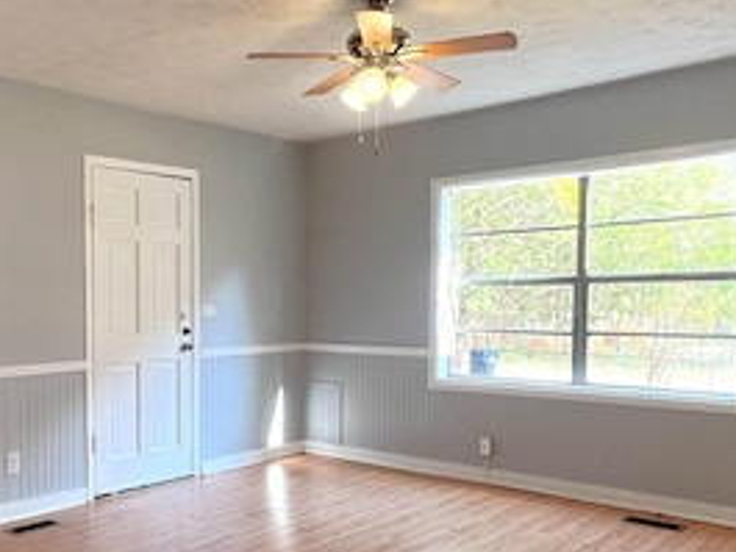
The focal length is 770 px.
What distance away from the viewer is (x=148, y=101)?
500cm

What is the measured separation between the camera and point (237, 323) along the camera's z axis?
5968 millimetres

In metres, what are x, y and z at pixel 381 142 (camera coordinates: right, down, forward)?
(0.05, -1.03, 6.24)

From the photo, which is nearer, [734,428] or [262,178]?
[734,428]

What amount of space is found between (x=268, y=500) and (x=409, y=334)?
5.85 feet

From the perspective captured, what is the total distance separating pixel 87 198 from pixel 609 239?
11.0 feet

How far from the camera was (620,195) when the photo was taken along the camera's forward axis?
5.33m

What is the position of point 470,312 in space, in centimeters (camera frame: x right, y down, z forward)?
(70, 28, 590)

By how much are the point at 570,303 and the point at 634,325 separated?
1.37ft

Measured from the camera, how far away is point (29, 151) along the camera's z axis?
4445 mm

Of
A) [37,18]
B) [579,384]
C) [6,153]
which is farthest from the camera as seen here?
[579,384]

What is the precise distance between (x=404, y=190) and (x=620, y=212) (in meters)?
1.56

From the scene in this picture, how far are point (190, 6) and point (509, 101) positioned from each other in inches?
108

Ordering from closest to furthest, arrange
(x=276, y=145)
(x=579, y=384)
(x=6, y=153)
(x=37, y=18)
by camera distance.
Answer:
(x=37, y=18) < (x=6, y=153) < (x=579, y=384) < (x=276, y=145)

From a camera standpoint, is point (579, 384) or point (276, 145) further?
point (276, 145)

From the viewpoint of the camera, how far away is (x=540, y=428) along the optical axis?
547 centimetres

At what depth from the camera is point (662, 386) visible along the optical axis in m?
5.15

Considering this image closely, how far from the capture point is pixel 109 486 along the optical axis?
4875 millimetres

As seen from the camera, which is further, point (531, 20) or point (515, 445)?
point (515, 445)

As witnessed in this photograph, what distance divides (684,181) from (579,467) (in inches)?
74.5

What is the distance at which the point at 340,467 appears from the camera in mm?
6038

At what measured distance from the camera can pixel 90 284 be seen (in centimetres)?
479

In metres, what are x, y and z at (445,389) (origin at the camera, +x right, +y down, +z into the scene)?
(0.52, 0.86, 5.85)
